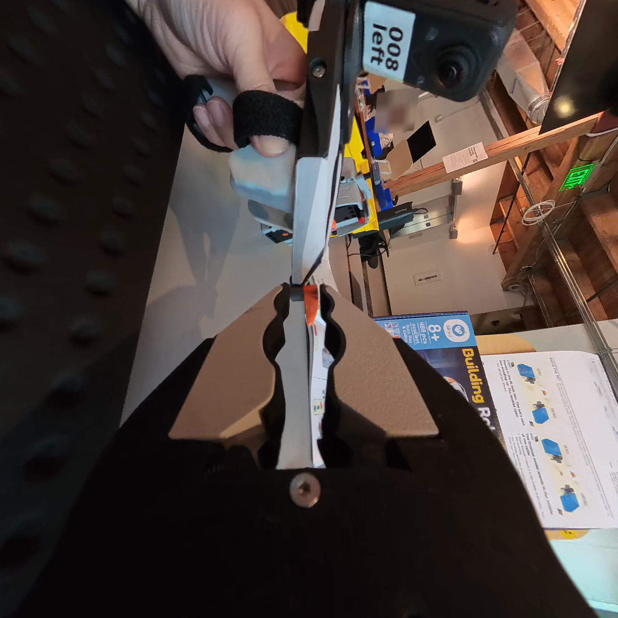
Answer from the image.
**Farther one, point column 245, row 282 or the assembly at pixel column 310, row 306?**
point column 245, row 282

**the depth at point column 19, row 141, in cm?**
roughly 9.9 cm

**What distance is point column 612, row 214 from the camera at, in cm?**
roughly 346.4 cm

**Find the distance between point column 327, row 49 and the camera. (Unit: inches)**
roughly 4.7 in

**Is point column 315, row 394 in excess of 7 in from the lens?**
yes

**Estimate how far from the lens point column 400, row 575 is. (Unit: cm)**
roughly 4.0 cm

